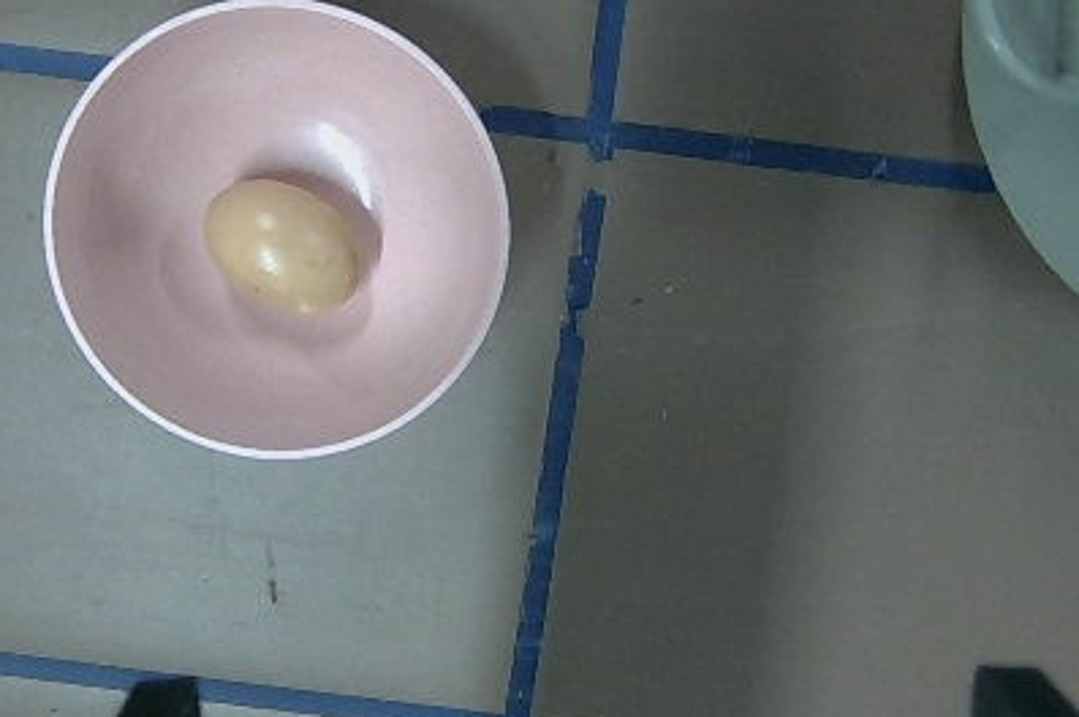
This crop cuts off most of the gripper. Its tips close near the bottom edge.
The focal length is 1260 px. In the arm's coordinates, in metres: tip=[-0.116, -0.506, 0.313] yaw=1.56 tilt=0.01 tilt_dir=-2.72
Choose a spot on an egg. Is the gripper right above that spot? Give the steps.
Egg: at (275, 240)
Where the gripper would land: (523, 320)
Error right in the picture ≈ -0.085 m
Error up in the picture ≈ 0.037 m
Picture right, in the arm's axes = (cos(yaw), sin(yaw)) = (cos(1.56), sin(1.56)) = (0.011, 1.000)
Picture up, in the arm's axes = (-sin(yaw), cos(yaw)) = (-1.000, 0.011)
Move = error right * picture right + error up * picture up = -0.085 * (0.011, 1.000) + 0.037 * (-1.000, 0.011) = (-0.038, -0.085) m
Target = tip + move = (-0.116, -0.506) + (-0.038, -0.085) = (-0.154, -0.591) m
Length of the move = sqrt((-0.038)^2 + (-0.085)^2) = 0.093 m
Lined up (within 0.02 m)? 0.093 >= 0.02, so no
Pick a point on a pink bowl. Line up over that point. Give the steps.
Pink bowl: at (300, 90)
Where the gripper would land: (523, 320)
Error right in the picture ≈ -0.078 m
Error up in the picture ≈ 0.088 m
Picture right, in the arm's axes = (cos(yaw), sin(yaw)) = (cos(1.56), sin(1.56)) = (0.011, 1.000)
Picture up, in the arm's axes = (-sin(yaw), cos(yaw)) = (-1.000, 0.011)
Move = error right * picture right + error up * picture up = -0.078 * (0.011, 1.000) + 0.088 * (-1.000, 0.011) = (-0.089, -0.077) m
Target = tip + move = (-0.116, -0.506) + (-0.089, -0.077) = (-0.205, -0.583) m
Length of the move = sqrt((-0.089)^2 + (-0.077)^2) = 0.118 m
Already lined up (within 0.02 m)? 0.118 >= 0.02, so no
